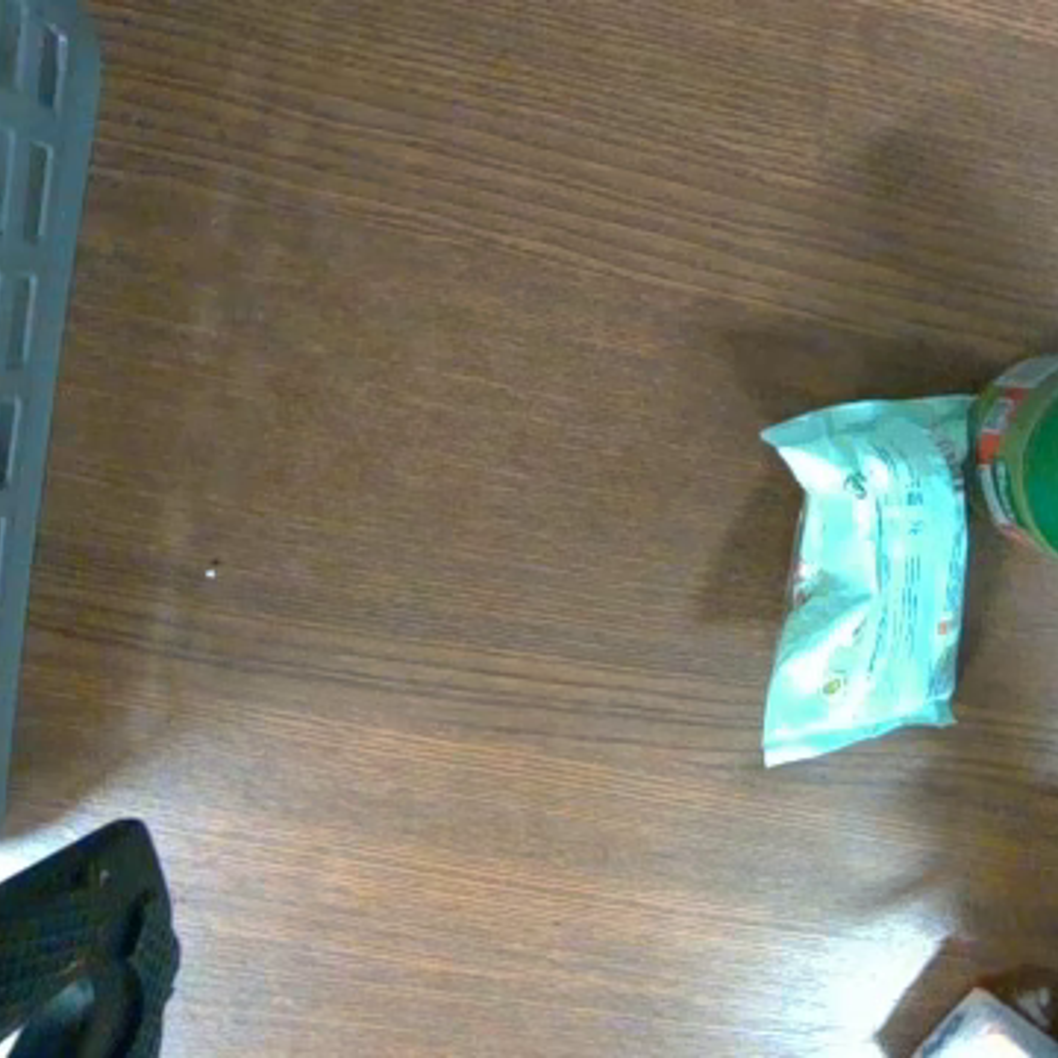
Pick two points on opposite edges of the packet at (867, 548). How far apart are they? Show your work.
True size ≈ 11.2 cm
Edges: (866, 404), (869, 736)
Size in pixels = √((869 - 866)² + (736 - 404)²) = 332 px
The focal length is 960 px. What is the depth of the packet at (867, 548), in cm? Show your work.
Distance = focal length × true size / size in pixels = 960 × 11.2 / 332 = 32.4 cm
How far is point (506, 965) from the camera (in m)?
0.37
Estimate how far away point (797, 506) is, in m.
0.35
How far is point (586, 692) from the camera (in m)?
0.36
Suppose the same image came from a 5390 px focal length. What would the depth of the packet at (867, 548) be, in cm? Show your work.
Distance = focal length × true size / size in pixels = 5390 × 11.2 / 332 = 181.8 cm
